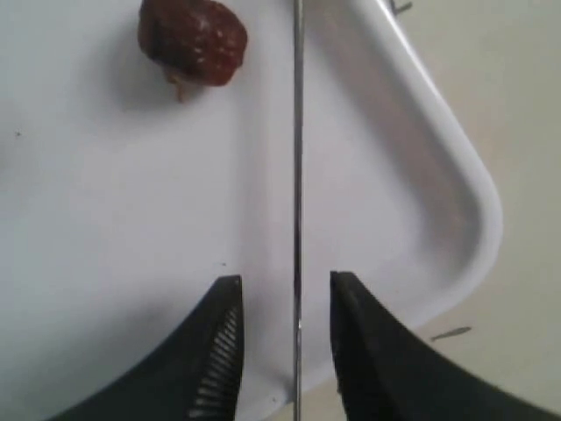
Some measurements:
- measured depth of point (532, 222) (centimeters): 13.6
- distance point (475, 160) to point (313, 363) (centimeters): 8.3
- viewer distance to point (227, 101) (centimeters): 12.4
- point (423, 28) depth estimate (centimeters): 11.9
